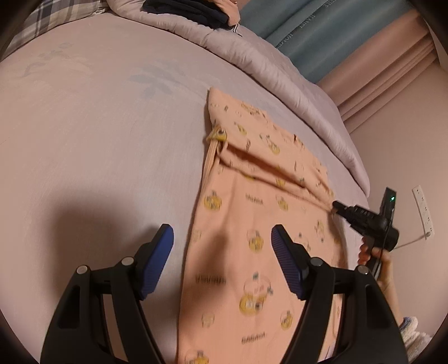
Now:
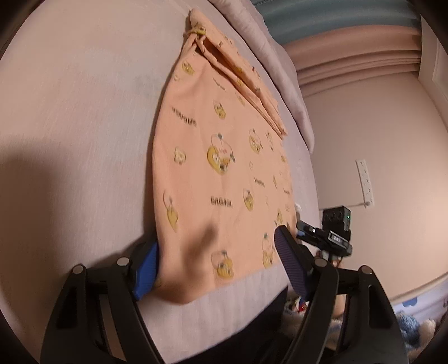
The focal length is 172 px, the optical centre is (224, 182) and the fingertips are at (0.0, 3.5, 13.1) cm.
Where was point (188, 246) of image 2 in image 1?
out of view
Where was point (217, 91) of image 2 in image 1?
[252, 212]
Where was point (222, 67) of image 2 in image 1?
[256, 173]
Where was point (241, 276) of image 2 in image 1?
out of view
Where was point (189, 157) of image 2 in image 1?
[219, 315]
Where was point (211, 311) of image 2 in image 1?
out of view
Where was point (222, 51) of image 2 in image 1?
[251, 154]
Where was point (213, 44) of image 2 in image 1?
[239, 149]
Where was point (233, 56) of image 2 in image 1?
[266, 155]
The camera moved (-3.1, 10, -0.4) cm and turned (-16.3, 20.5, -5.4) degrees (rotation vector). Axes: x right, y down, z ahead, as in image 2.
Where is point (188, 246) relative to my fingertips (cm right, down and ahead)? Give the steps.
Same point in image 1: out of view, so can't triangulate
Depth by eye: about 11.6 cm
Right of the camera: about -2.6 cm
Down from the camera: about 4.7 cm
From the fingertips = (right, down, depth) - fingertips = (-2.6, 4.7, 11.6) - (0.0, 3.5, 13.1) = (-2.6, 1.2, -1.5) cm
Is that point where the fingertips would close? maybe
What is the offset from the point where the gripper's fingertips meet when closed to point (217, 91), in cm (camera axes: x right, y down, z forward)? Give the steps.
Same point in image 1: (252, 212)
Lens distortion: too large to triangulate
Depth by eye: about 20.5 cm
Right of the camera: about -0.9 cm
Down from the camera: about -12.0 cm
From the fingertips = (right, down, depth) - fingertips = (-0.9, -12.0, 20.5) - (0.0, 3.5, 13.1) = (-0.9, -15.5, 7.4) cm
Is that point where the fingertips would close? no
